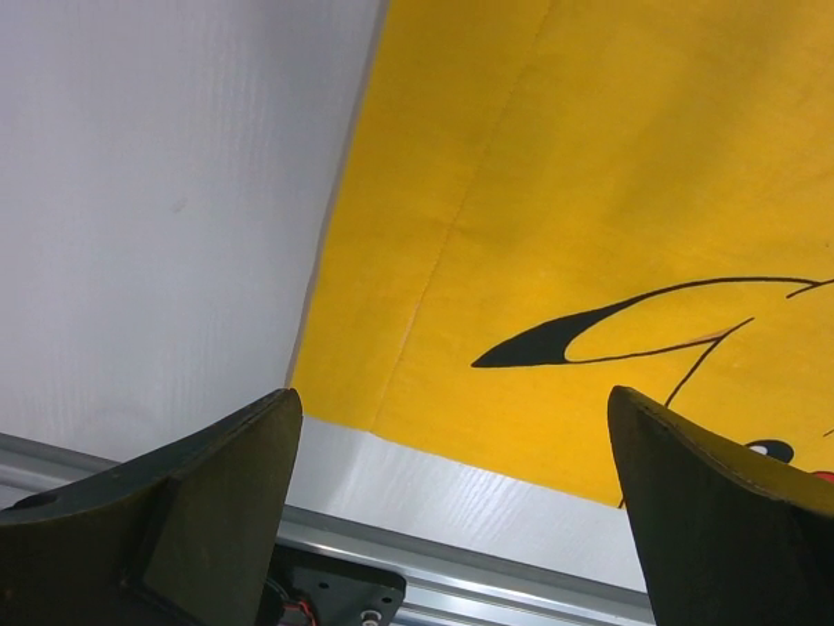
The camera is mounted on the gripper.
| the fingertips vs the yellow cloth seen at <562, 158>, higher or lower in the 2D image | lower |
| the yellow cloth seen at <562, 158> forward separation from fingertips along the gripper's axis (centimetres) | 8 |
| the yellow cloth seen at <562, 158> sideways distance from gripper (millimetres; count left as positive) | -36 |
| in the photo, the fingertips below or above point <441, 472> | above |
